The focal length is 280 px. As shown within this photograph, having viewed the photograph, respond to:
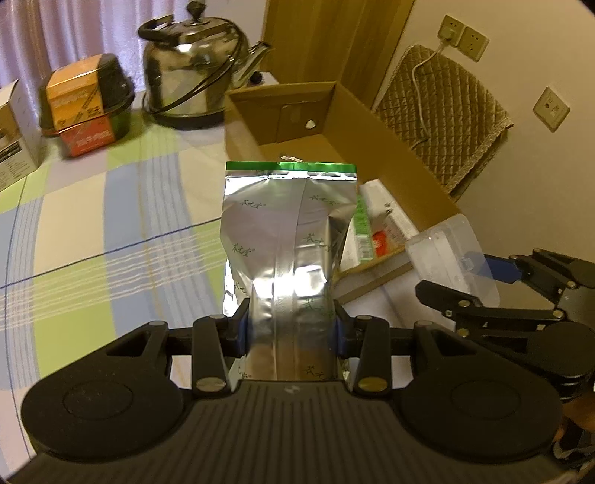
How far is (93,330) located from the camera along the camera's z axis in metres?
0.282

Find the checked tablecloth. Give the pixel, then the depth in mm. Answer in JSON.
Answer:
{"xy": [93, 231], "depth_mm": 355}

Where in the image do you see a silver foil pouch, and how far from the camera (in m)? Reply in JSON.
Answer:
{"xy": [288, 238], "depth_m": 0.147}

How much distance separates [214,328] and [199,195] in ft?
1.220

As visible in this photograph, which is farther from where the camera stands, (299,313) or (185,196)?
(185,196)

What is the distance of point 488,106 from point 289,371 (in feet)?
2.537

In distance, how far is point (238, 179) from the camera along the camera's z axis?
164 mm

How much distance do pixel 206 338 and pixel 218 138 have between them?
1.620 feet

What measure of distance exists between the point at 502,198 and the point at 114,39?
178.9 cm

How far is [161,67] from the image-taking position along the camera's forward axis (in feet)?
1.297

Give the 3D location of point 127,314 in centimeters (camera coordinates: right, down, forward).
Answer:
(-21.4, 9.9, 30.6)

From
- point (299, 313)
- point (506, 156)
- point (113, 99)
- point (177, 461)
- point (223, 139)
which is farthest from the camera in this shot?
point (506, 156)

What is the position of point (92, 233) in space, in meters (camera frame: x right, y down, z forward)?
(-0.314, -0.007, 0.352)

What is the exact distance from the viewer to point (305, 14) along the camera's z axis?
1.869 ft

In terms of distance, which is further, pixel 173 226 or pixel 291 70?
pixel 291 70

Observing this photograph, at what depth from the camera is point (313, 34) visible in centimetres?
63.6

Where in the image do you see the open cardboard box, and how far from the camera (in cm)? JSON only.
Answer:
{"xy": [376, 149], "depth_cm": 43.1}

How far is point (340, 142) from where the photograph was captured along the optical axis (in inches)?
20.31

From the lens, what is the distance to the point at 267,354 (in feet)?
0.386

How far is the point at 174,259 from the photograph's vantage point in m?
0.361
